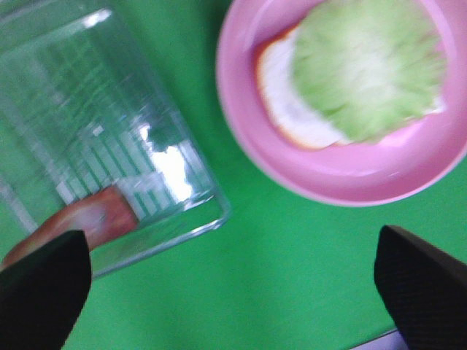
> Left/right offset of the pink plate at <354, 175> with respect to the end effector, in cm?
Approximately 10cm right.
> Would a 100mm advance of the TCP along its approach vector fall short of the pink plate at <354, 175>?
yes
